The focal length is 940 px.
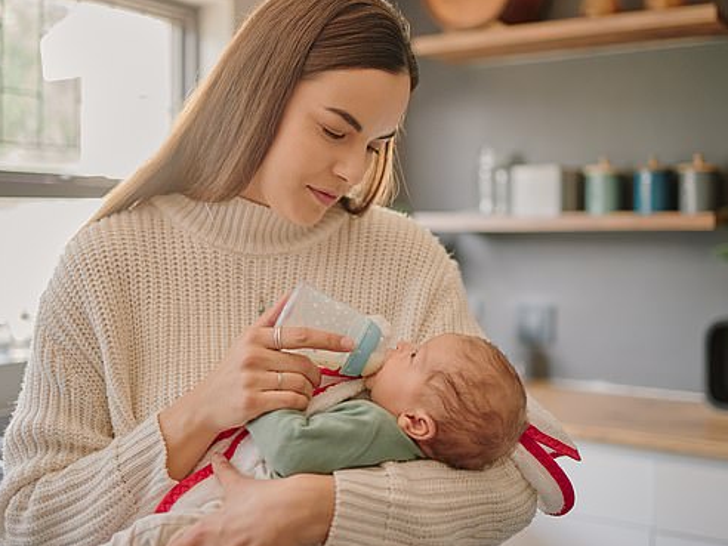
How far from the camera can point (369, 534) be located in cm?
117

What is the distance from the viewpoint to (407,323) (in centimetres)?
146

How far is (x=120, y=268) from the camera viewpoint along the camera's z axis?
1343mm

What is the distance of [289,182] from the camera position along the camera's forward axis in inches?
51.8

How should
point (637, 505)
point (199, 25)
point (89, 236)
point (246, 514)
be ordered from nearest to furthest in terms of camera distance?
point (246, 514)
point (89, 236)
point (637, 505)
point (199, 25)

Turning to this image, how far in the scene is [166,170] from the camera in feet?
4.61

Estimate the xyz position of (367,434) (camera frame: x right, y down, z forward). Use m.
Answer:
(0.00, 0.21, 1.22)

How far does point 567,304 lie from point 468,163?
637 millimetres

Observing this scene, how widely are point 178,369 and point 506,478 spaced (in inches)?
19.4

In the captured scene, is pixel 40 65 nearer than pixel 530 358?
Yes

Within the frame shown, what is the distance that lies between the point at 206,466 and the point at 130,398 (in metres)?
0.16

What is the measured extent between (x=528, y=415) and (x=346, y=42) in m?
0.61

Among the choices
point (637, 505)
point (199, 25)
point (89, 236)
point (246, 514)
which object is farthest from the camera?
point (199, 25)

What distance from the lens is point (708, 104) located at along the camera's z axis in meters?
3.04

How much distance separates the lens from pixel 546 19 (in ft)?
10.8

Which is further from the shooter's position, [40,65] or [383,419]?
[40,65]

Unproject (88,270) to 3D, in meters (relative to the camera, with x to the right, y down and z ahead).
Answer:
(-0.39, 0.00, 1.31)

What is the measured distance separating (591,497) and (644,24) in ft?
4.60

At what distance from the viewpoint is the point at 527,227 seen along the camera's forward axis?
3.11m

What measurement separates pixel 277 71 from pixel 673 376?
2.25 meters

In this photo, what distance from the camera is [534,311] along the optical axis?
334 cm

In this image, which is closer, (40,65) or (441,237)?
(40,65)

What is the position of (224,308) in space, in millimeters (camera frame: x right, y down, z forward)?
(-209, 53, 1404)
